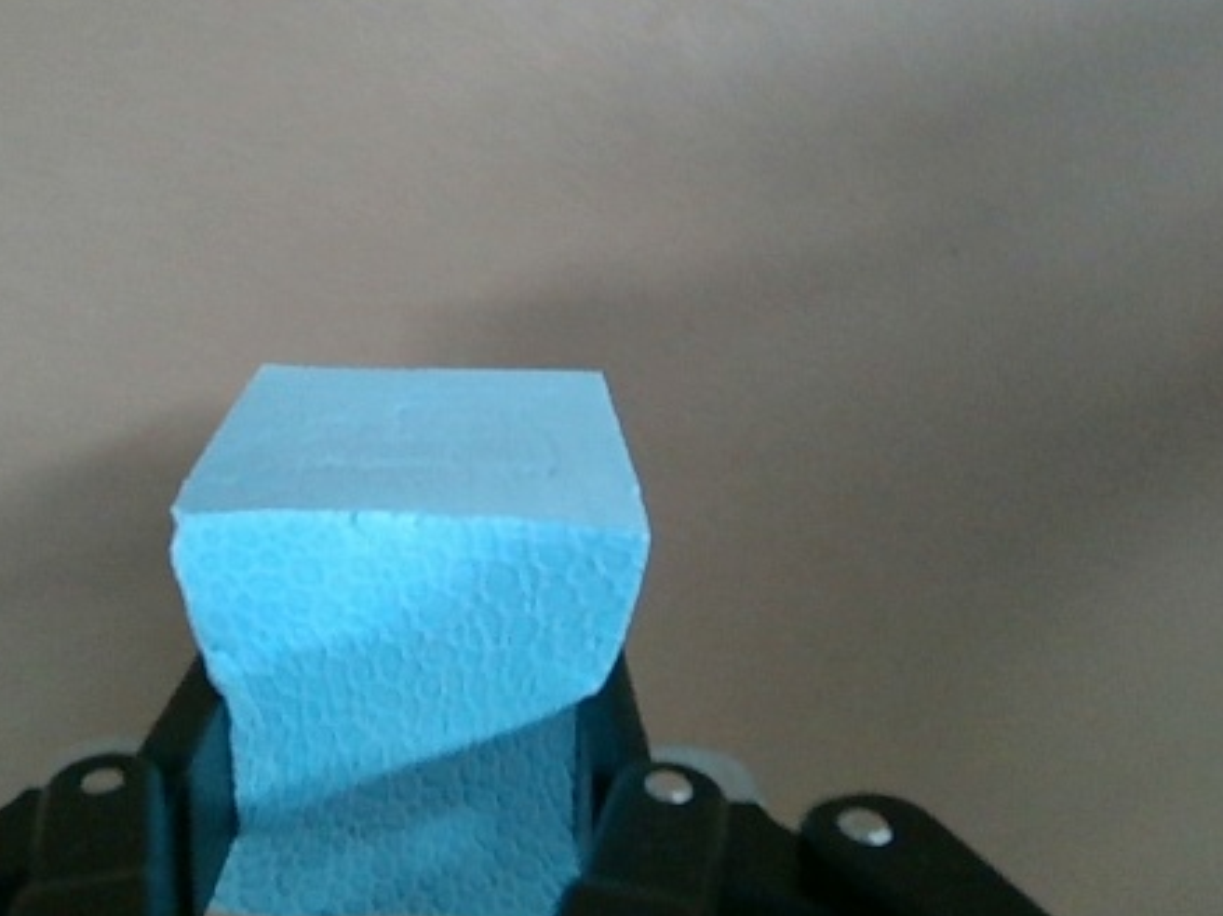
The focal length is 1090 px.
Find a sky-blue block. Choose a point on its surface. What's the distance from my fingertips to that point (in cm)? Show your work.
Where the fingertips would meet: pixel (412, 736), depth ≈ 16.4 cm
Sky-blue block: pixel (411, 545), depth ≈ 12.8 cm
Ahead = object depth - fingertip depth = 12.8 - 16.4 = -3.6 cm
Right of the fingertips ≈ 0.2 cm
Down from the fingertips ≈ -3.6 cm
Straight-line distance = sqrt(ahead^2 + right^2 + down^2) = sqrt((-3.6)^2 + 0.2^2 + (-3.6)^2) = 5.1 cm
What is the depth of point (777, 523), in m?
0.298
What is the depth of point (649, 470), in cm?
28.8
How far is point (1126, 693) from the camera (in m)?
0.329
